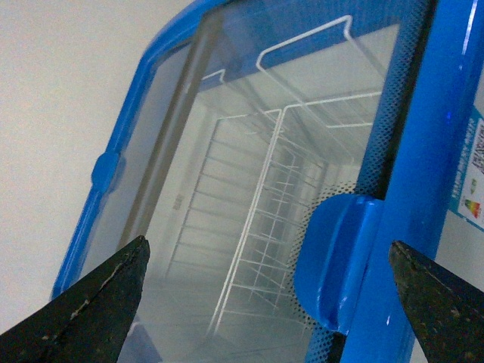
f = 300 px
What left-right shift would put the TCP in line with the blue lid handle?
Options: left: 4cm | right: 4cm

right: 4cm

If the gripper moves 2cm in the direction it points, is it still short of the blue lid handle, or not?
Options: Yes | No

Yes

wrist view, fingers at the blue lid handle, up or down?
Options: up | down

down

